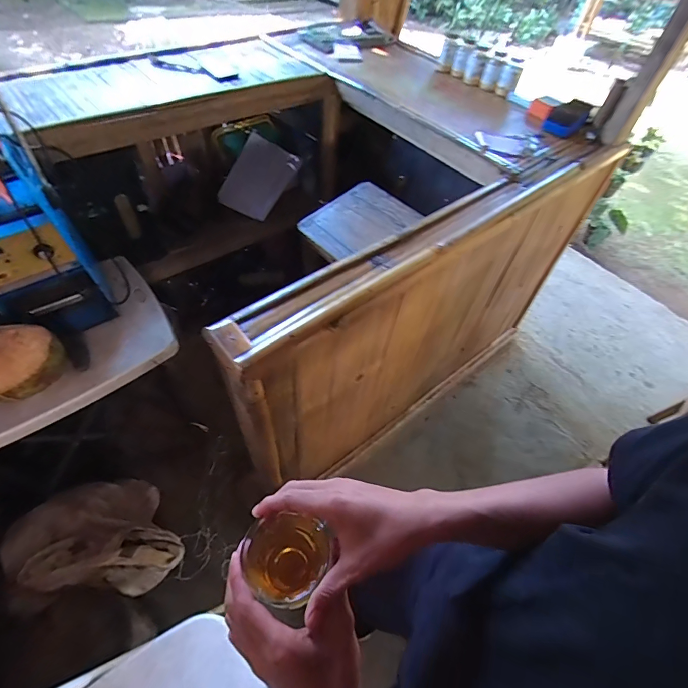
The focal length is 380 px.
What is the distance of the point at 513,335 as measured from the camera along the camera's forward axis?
1.847m

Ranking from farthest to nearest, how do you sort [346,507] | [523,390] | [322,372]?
[523,390], [322,372], [346,507]

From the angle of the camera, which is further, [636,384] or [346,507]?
[636,384]

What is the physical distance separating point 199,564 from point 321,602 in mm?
1151

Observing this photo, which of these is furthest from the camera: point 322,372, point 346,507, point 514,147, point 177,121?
point 177,121

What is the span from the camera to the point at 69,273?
2.992 feet

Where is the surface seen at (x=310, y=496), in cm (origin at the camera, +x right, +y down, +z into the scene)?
(-3.1, 14.0, 34.7)

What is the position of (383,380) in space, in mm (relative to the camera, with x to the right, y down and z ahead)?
(117, 108, 1121)

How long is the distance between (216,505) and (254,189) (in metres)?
1.263

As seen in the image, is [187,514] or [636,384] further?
[636,384]

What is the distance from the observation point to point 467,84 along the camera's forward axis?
1345 millimetres

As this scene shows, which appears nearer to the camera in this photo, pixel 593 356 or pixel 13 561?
pixel 13 561

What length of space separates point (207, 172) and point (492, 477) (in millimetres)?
1770

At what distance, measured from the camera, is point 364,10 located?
1695 millimetres

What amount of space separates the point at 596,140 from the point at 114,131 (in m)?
1.610

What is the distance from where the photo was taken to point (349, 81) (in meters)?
1.263

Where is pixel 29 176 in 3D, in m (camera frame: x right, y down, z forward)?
(-0.700, -0.373, 0.843)

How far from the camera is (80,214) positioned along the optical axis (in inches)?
43.33

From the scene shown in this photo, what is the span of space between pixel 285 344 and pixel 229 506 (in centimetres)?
102.5

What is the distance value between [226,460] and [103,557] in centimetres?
49.0

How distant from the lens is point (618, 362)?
1865 mm

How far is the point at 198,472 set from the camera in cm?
139.1

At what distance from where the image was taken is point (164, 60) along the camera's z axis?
131.9 centimetres
